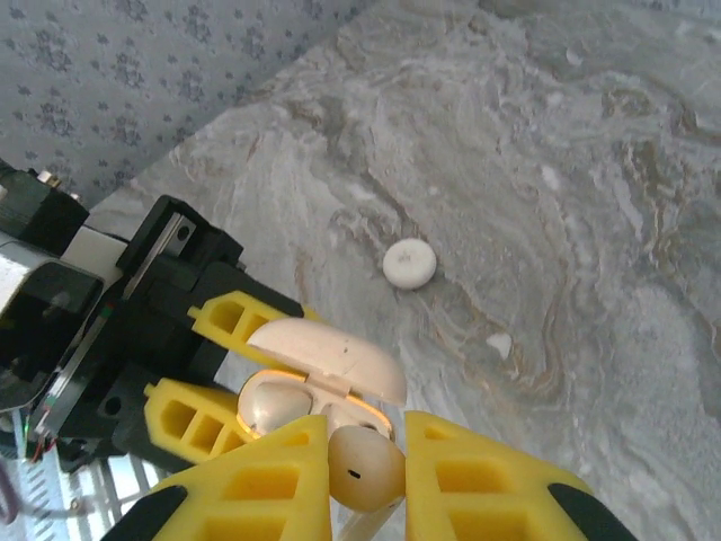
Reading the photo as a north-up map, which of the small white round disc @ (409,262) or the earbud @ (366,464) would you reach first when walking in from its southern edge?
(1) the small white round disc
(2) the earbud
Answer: 2
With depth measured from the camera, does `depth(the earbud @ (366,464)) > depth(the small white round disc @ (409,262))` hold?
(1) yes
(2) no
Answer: 2
